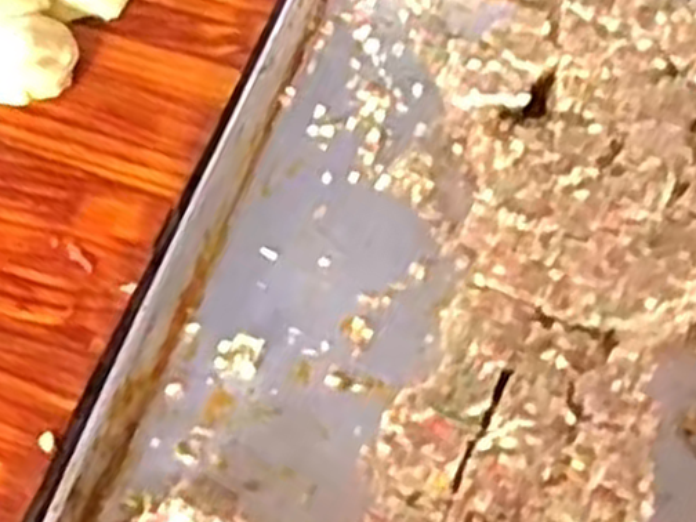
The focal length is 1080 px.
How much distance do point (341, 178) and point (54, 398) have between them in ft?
0.901

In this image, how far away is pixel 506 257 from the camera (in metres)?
0.721

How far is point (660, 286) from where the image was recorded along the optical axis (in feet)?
2.354

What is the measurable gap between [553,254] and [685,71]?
0.657 ft

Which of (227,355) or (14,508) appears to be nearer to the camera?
(14,508)

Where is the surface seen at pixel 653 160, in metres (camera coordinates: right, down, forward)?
(0.209, -0.069, 0.770)

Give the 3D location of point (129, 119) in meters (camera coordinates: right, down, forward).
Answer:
(-0.165, -0.106, 0.793)

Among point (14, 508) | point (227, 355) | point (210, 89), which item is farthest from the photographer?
point (210, 89)

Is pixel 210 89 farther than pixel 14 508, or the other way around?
pixel 210 89

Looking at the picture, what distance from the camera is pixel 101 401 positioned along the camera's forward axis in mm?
662

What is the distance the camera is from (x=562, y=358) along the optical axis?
2.265 ft

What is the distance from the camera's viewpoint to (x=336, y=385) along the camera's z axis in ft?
2.396

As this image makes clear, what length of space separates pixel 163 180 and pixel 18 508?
254mm

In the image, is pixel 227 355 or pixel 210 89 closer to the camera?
pixel 227 355

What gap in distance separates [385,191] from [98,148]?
21.6cm

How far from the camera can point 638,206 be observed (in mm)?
751

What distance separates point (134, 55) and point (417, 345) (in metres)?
0.310

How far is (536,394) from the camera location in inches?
26.61

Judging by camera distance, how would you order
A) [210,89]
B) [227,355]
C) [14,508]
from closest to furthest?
[14,508] → [227,355] → [210,89]

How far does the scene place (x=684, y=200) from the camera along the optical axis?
755 mm

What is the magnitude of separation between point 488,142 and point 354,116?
4.56 inches

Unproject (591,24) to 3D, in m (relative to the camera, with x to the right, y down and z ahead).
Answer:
(0.180, -0.178, 0.830)

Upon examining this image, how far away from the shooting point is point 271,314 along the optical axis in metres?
0.749
